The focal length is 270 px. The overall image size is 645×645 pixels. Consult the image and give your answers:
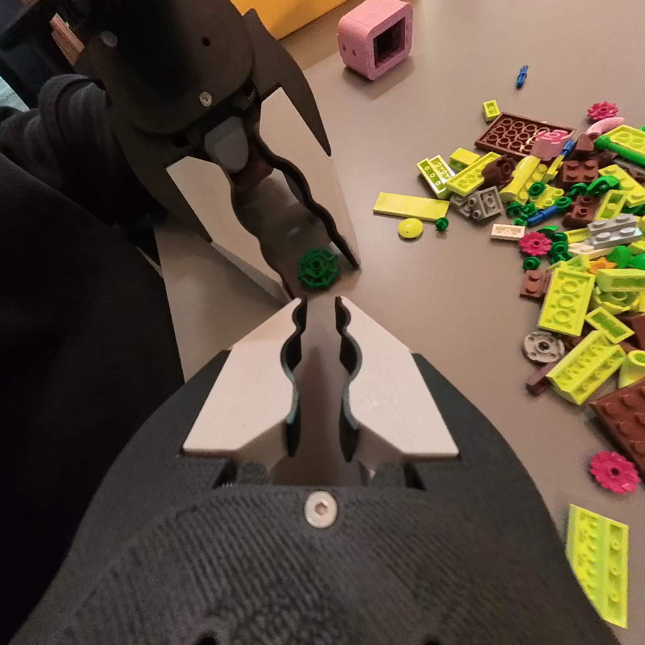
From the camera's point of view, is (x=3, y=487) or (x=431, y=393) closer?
(x=431, y=393)

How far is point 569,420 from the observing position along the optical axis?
0.124 meters

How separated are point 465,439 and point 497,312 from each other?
0.356ft

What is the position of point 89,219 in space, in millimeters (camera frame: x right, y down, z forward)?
(-192, -85, 223)

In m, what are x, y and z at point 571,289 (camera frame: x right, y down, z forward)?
(0.123, -0.016, 0.134)

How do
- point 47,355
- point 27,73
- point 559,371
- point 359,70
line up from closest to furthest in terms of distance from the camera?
point 559,371 < point 47,355 < point 359,70 < point 27,73

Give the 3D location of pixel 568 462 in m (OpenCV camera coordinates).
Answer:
(0.108, 0.061, 0.119)

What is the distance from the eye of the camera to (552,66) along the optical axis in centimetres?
20.2

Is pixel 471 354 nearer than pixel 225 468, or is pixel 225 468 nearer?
pixel 225 468

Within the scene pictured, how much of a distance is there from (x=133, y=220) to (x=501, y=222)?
0.312 meters

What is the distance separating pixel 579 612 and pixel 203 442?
74 millimetres

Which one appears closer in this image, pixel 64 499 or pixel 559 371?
pixel 559 371

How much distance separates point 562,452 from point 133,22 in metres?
0.271

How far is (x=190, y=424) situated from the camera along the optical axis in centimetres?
6.9

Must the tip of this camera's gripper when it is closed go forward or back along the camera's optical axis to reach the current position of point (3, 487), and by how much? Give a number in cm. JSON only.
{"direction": "back", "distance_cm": 1.8}

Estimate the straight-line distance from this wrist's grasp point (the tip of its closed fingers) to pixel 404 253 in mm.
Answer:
67

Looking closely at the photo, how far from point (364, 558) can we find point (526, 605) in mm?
24

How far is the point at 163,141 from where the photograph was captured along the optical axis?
5.34 inches

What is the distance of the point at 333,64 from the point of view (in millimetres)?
277

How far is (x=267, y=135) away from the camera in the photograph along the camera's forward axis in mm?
145

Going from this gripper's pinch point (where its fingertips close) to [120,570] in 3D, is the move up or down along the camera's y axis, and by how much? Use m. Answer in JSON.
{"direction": "down", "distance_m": 0.053}

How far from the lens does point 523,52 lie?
0.215 metres

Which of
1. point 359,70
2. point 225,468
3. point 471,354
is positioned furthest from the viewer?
point 359,70

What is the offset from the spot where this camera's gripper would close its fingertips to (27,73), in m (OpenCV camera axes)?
(-0.786, -0.649, 0.567)

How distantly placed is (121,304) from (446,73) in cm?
32.5

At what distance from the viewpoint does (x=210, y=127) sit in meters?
0.146

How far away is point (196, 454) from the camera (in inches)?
2.48
